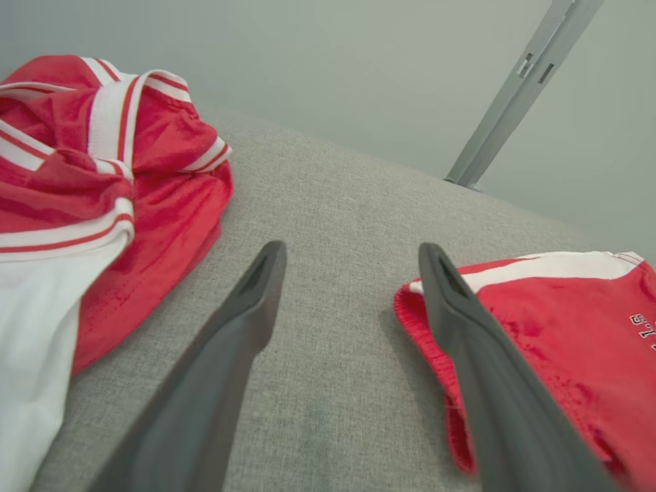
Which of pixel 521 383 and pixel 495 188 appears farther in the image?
pixel 495 188

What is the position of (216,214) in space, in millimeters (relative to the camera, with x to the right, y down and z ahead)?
(-68, -20, 207)

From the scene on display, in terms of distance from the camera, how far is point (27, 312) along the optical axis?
128 mm

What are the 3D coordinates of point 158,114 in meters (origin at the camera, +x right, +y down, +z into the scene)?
(-0.111, -0.087, 0.218)

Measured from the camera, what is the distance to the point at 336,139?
675 mm

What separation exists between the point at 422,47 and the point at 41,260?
1.986ft

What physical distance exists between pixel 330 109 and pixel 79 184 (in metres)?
0.55

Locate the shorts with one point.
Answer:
(584,342)

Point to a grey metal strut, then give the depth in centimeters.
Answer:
[516,89], 58.2 centimeters

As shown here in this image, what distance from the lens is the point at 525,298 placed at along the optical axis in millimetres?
227

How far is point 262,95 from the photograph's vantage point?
0.63 meters

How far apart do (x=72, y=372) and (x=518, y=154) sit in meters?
0.77

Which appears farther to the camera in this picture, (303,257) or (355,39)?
(355,39)

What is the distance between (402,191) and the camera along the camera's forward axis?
1.093ft

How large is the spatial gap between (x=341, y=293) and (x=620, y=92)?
0.70 meters

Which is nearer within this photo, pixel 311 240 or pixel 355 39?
pixel 311 240

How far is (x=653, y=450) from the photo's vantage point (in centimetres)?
16.4

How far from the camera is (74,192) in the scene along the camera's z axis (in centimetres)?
15.2

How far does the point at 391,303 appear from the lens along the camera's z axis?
0.715 ft
